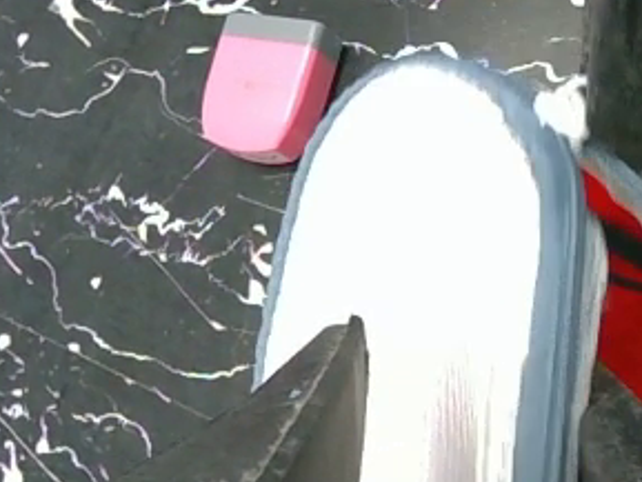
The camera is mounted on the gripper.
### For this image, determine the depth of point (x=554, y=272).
4.8 inches

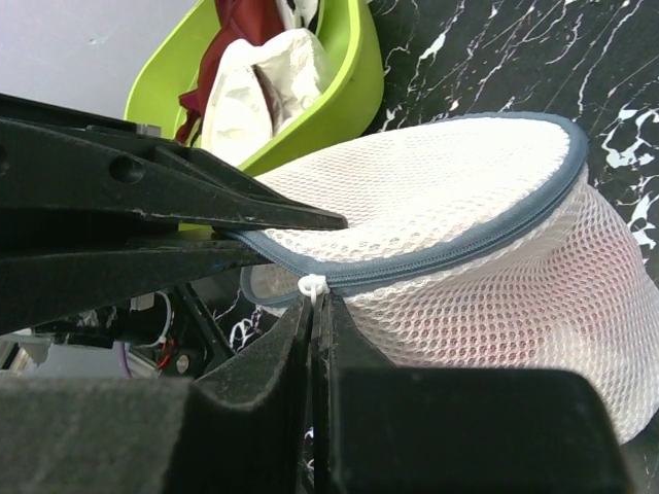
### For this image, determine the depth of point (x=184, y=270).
5.8 inches

